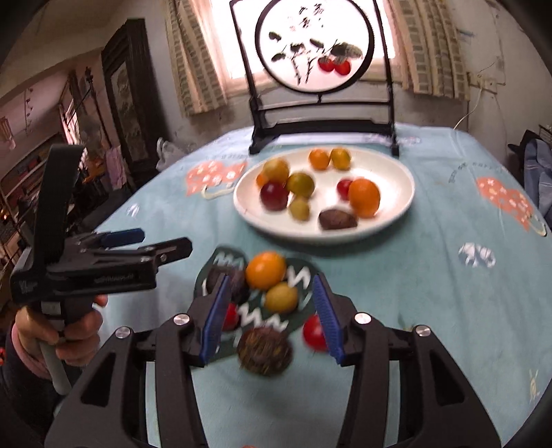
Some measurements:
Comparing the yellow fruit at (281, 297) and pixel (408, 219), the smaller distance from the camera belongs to the yellow fruit at (281, 297).
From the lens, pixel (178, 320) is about 72 mm away.
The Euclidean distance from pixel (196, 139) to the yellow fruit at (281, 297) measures 1538 mm.
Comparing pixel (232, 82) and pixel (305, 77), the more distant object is pixel (232, 82).
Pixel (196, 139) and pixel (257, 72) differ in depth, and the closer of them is pixel (257, 72).
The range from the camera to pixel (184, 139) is 1451 mm.
